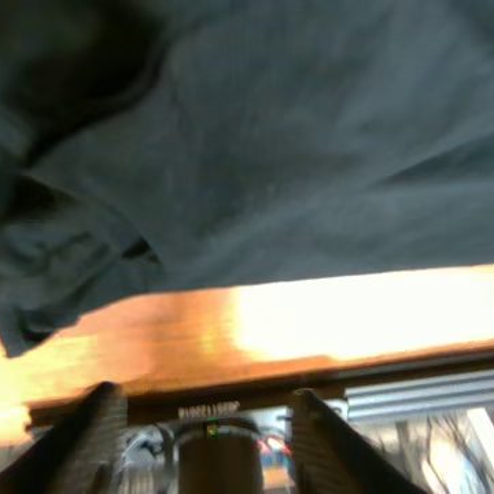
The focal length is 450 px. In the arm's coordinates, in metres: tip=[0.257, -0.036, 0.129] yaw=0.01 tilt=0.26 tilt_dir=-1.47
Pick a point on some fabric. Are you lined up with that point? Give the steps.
Fabric: pixel (212, 143)
Spot straight below the gripper: (202, 151)
Offset right in the image ≈ 0.004 m
Offset up in the image ≈ 0.002 m
Image right, in the arm's axes = (cos(yaw), sin(yaw)) = (cos(0.01), sin(0.01)) = (1.000, 0.010)
Image up, in the arm's axes = (-sin(yaw), cos(yaw)) = (-0.010, 1.000)
Move = offset right × image right + offset up × image up = 0.004 × (1.000, 0.010) + 0.002 × (-0.010, 1.000) = (0.004, 0.002) m
Goal = tip + move = (0.257, -0.036) + (0.004, 0.002) = (0.261, -0.034) m
Length of the move = √(0.004² + 0.002²) = 0.004 m
Lined up (within 0.02 m)? 0.004 < 0.02, so yes
